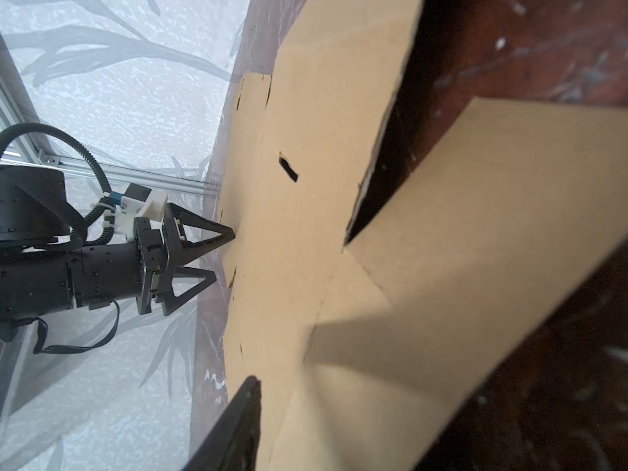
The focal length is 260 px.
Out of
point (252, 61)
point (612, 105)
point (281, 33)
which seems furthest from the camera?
point (252, 61)

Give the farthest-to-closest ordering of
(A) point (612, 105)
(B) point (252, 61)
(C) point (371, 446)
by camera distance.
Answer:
1. (B) point (252, 61)
2. (C) point (371, 446)
3. (A) point (612, 105)

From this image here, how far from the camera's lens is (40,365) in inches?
21.94

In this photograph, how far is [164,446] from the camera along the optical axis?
0.61 metres

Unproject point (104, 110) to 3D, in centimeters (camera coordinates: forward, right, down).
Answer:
(56.9, -45.3, -25.4)

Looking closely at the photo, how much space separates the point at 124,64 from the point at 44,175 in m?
0.37

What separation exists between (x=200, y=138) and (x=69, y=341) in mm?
531

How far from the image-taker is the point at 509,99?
0.218 feet

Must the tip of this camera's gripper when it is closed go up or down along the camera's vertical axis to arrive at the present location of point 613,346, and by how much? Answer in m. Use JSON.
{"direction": "up", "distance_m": 0.033}

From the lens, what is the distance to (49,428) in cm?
53.5

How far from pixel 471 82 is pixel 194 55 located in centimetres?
55.7

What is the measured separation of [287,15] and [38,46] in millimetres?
515

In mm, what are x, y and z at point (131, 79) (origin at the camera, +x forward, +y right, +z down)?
(515, -355, -285)

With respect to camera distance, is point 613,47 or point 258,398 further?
point 258,398

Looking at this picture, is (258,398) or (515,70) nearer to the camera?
(515,70)

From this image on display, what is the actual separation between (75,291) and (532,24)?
13.41 inches

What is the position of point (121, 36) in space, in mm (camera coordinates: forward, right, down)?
(447, -324, -315)

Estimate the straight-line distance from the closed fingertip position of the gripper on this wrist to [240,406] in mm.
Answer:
26

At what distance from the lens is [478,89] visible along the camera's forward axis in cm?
7.3

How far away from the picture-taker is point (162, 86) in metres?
0.53

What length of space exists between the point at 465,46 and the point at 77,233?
33.2cm

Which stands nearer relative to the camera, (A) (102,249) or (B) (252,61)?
(A) (102,249)

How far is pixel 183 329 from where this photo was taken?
2.306ft

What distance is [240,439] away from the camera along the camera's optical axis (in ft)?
0.23

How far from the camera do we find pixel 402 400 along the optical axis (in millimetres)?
70

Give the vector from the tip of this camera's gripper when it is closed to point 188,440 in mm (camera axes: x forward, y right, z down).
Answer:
(539, -299, 411)

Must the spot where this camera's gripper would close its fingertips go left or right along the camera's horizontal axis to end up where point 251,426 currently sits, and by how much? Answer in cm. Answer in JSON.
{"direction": "left", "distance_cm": 1.7}
